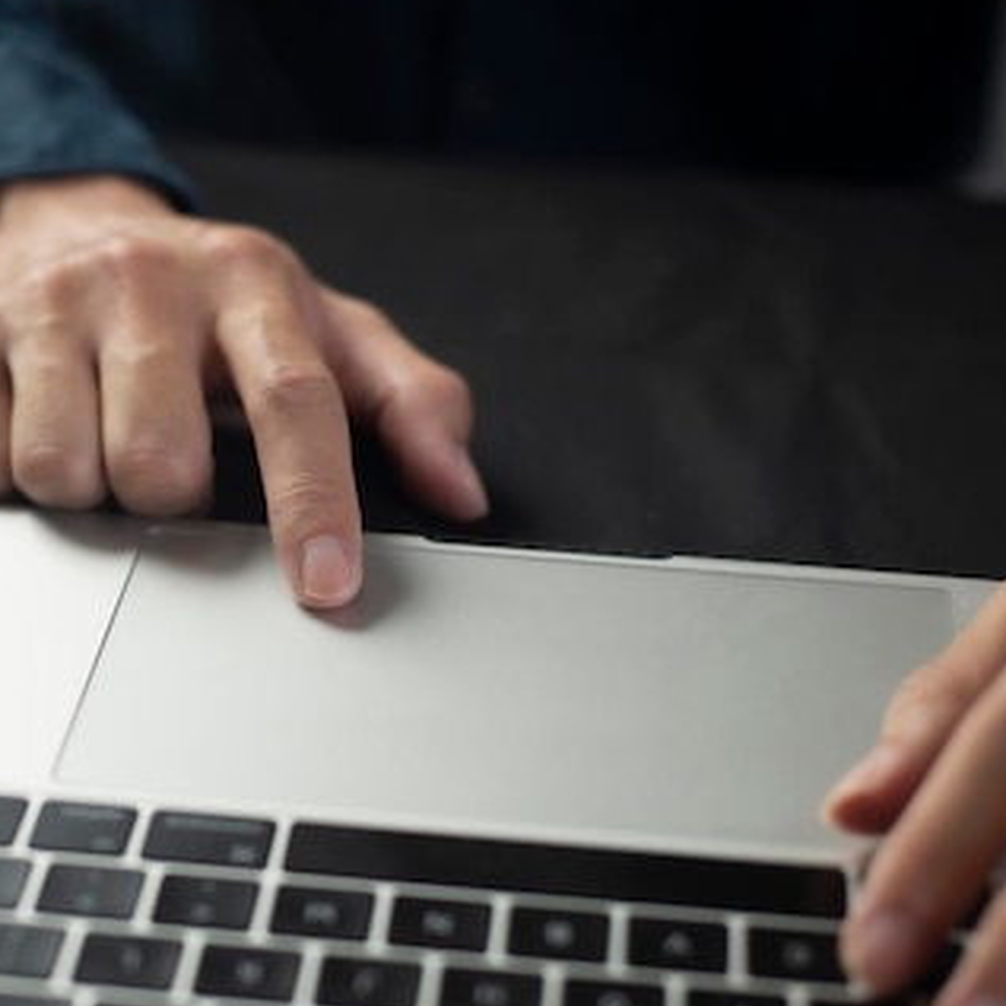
- distance camera the spacebar key near 566,867
Measure in inches. Just the number.
= 20.7
